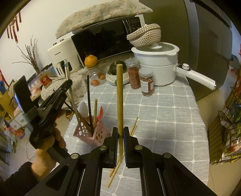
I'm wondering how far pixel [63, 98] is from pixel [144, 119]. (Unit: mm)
278 millimetres
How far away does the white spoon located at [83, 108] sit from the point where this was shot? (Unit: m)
0.271 metres
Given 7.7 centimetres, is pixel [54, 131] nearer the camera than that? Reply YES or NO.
NO
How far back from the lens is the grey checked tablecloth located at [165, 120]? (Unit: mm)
307 millimetres
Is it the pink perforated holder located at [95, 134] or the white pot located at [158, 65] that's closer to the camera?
The pink perforated holder
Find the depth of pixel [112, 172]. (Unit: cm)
23.0 centimetres
